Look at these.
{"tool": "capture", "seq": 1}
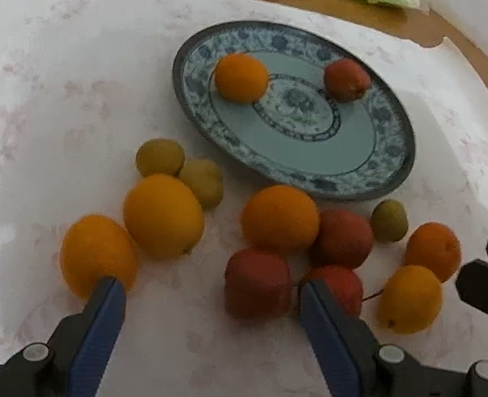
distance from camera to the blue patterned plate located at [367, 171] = 21.3 cm.
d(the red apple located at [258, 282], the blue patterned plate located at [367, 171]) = 11.9 cm.
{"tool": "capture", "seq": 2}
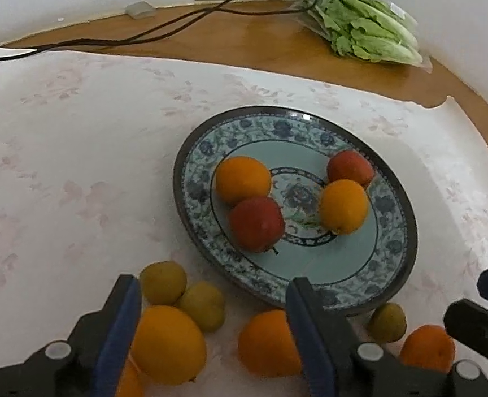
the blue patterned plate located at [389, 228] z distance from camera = 24.0 cm.
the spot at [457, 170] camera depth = 33.3 cm.
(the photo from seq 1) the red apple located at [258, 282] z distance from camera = 13.5 cm.
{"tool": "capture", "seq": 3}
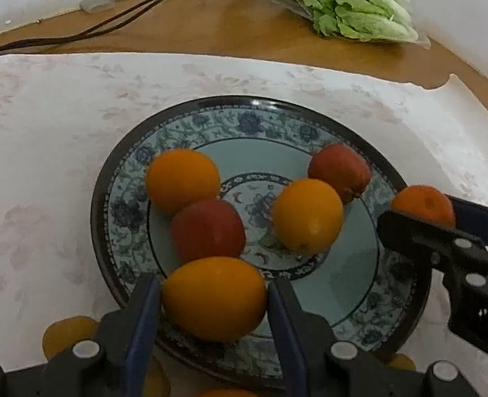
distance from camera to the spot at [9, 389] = 5.9 cm.
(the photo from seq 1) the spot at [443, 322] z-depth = 17.5 cm.
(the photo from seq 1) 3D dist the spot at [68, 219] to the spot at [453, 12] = 75.1 cm.
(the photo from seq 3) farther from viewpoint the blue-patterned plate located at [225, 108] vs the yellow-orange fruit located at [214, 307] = The blue-patterned plate.
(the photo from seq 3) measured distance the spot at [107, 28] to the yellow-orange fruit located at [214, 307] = 32.4 cm.
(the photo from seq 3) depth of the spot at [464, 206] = 15.4 cm.
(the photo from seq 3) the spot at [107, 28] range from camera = 31.4 cm.
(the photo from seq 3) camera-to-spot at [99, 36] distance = 30.0 cm.
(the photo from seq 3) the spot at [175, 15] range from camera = 35.5 cm.
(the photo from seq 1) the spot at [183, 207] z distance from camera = 14.4 cm.
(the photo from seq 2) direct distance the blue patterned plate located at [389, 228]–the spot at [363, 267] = 4.4 cm.
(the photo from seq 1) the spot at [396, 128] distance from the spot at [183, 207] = 17.9 cm.
